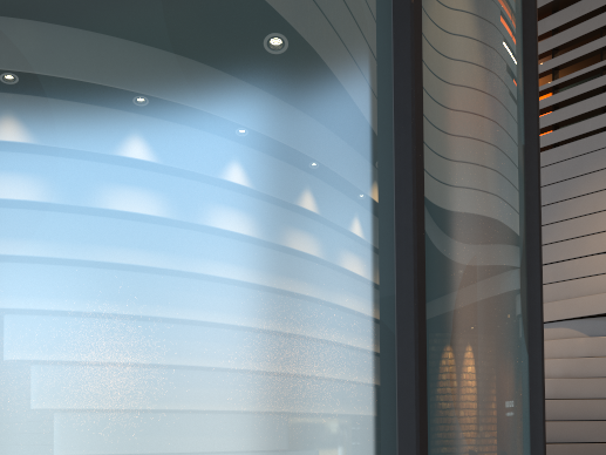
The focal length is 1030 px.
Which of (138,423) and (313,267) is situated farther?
(313,267)

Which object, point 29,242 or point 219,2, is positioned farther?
point 219,2

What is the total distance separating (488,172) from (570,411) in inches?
285

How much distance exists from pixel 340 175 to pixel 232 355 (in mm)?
250

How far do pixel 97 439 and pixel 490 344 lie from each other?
0.68m

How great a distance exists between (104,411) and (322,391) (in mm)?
253

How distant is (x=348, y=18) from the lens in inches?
45.1

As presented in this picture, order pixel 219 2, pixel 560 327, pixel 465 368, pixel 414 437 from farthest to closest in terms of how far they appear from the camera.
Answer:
pixel 560 327 → pixel 465 368 → pixel 414 437 → pixel 219 2

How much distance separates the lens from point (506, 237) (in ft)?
4.94

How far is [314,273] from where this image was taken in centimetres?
104

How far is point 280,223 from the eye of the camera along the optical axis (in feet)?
3.35

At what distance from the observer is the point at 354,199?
111cm

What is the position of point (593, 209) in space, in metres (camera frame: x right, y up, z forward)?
(2.52, 0.16, 8.92)

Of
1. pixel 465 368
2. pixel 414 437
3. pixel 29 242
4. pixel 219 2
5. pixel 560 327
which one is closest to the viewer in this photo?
pixel 29 242

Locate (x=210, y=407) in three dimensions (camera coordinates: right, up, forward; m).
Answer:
(-0.08, -0.16, 0.92)

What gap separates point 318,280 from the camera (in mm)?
1045

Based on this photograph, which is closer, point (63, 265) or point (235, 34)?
point (63, 265)

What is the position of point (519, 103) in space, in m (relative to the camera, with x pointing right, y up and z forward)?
(0.35, 0.20, 1.69)

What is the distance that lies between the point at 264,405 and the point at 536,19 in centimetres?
107

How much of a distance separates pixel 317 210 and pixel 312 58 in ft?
0.51

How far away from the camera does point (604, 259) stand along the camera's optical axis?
877 centimetres

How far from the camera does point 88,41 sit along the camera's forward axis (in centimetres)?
91

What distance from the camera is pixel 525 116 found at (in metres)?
1.77
